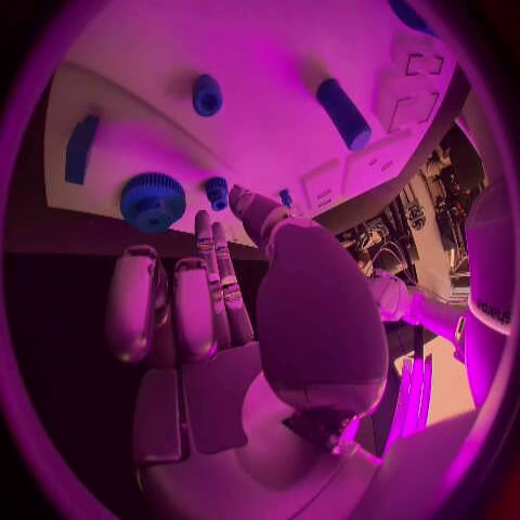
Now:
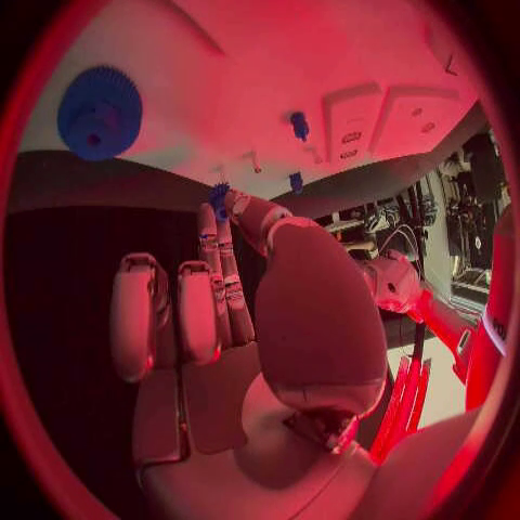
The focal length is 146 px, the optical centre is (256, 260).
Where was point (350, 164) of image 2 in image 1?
[327, 207]
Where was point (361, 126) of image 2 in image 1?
[330, 186]
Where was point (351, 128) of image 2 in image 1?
[323, 189]
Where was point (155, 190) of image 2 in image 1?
[178, 247]
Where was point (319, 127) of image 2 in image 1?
[299, 194]
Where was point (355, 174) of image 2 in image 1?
[335, 211]
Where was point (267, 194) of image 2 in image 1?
hidden
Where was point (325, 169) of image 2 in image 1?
[309, 215]
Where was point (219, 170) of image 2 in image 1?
[229, 231]
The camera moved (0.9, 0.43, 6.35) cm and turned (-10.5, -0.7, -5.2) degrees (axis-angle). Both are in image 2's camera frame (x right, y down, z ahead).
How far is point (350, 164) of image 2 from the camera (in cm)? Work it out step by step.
Same point in image 1: (327, 207)
Lens distortion: too large to triangulate
Depth ≈ 19.5 cm
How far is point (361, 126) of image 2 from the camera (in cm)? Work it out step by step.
Same point in image 1: (330, 186)
Lens distortion: too large to triangulate
Depth ≈ 10.7 cm
